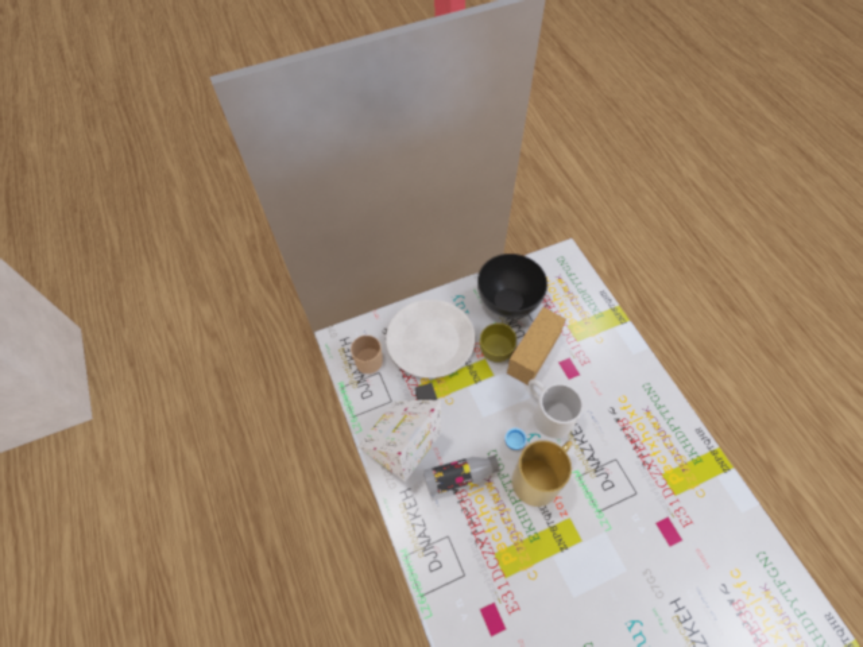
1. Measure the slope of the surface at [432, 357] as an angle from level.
0°
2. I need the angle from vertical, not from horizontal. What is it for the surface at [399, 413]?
34°
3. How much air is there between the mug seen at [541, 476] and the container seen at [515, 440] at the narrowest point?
2.0 cm
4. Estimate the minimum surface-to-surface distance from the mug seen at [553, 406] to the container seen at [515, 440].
3.1 cm
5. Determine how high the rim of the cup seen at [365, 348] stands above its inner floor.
5.2 cm
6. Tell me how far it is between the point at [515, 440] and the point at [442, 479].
16.6 cm
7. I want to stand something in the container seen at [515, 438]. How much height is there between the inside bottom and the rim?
1.3 cm
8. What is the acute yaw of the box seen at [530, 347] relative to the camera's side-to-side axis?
58°
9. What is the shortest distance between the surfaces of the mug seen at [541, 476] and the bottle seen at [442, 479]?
2.4 cm
